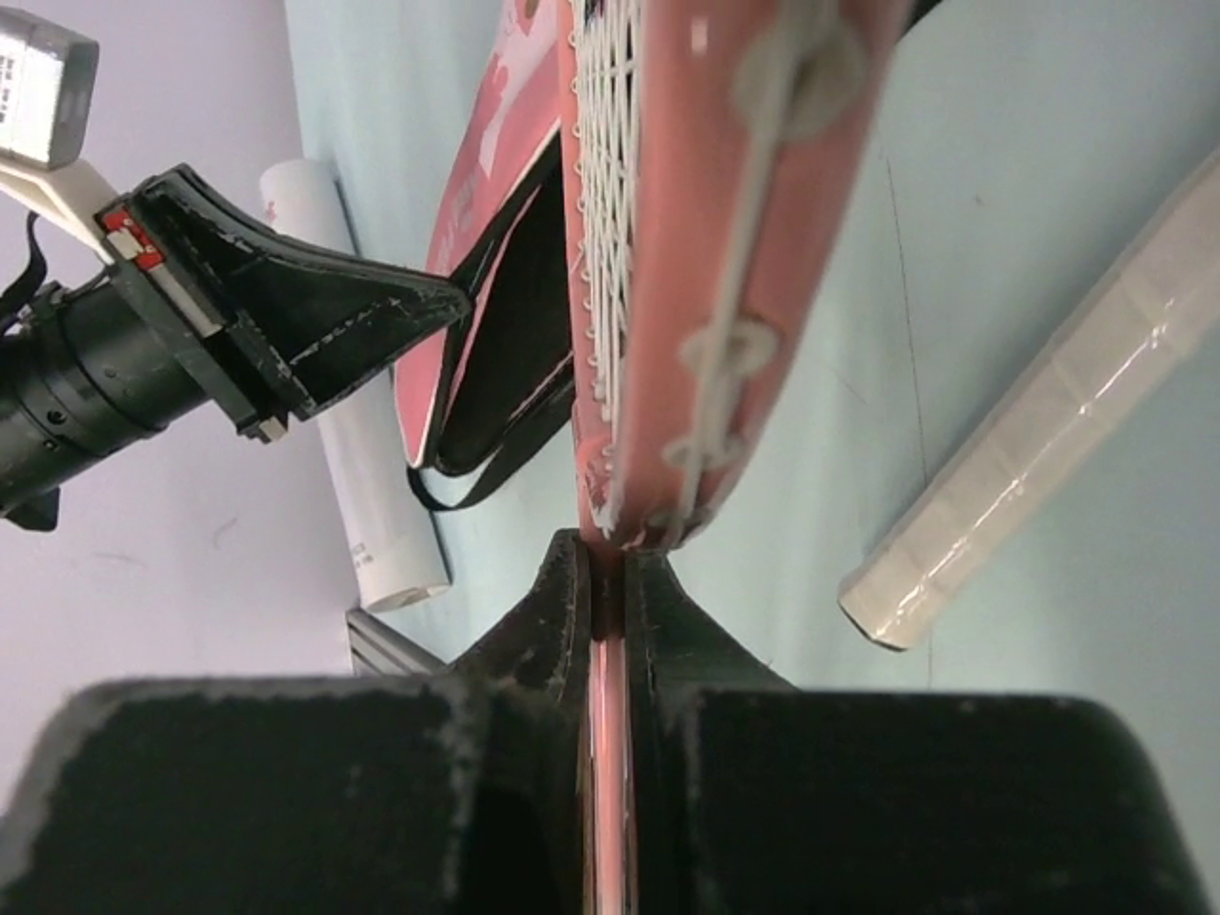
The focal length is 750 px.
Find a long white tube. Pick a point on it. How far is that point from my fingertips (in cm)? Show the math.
Where the fingertips would meet: at (612, 546), depth: about 14.9 cm
Long white tube: at (1150, 313), depth: about 16.6 cm
Ahead = object depth - fingertip depth = 16.6 - 14.9 = 1.7 cm
Right of the fingertips: about 12.1 cm
Down from the fingertips: about -5.0 cm
Straight-line distance = sqrt(ahead^2 + right^2 + down^2) = sqrt(1.7^2 + 12.1^2 + (-5.0)^2) = 13.2 cm
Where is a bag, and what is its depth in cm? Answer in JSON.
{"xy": [485, 391], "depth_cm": 36.7}
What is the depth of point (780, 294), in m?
0.06
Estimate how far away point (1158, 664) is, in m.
0.19
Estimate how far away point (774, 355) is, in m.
0.07
